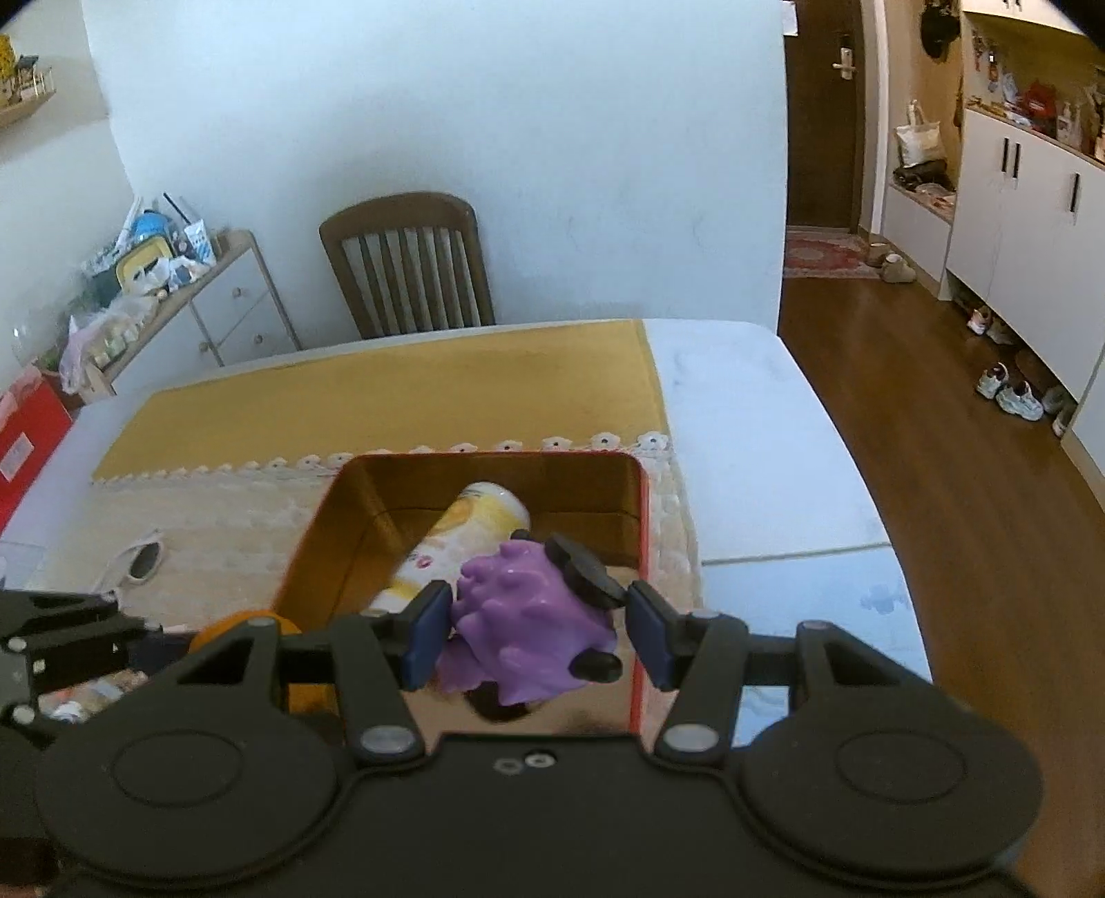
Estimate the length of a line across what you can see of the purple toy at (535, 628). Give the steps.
True size ≈ 4.6 cm
Opposite edges: (452, 607), (615, 648)
Size in pixels = √((615 - 452)² + (648 - 607)²) = 168 px
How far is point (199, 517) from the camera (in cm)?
38.6
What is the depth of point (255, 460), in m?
0.43
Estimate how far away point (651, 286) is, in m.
1.16
